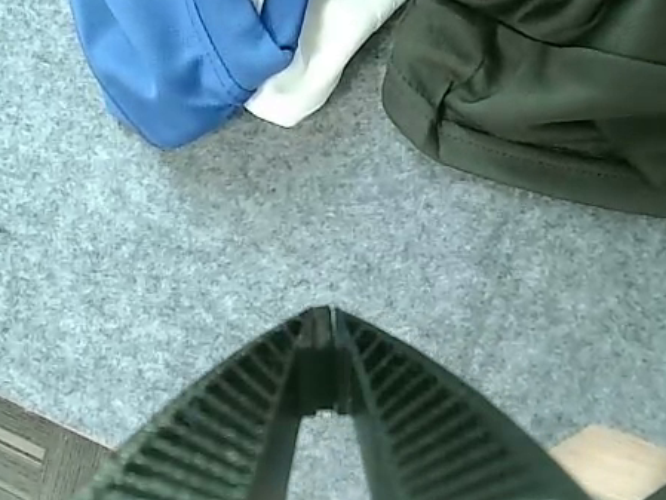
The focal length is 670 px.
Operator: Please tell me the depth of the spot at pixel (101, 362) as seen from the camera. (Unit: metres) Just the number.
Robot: 0.304
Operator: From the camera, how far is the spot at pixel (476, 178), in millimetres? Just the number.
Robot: 245
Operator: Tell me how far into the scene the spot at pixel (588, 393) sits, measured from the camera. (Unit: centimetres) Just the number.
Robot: 24.1
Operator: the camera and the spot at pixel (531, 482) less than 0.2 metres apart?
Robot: Yep
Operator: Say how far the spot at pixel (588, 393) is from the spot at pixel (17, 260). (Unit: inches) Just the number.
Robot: 9.8
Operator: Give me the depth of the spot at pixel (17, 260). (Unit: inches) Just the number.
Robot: 12.2
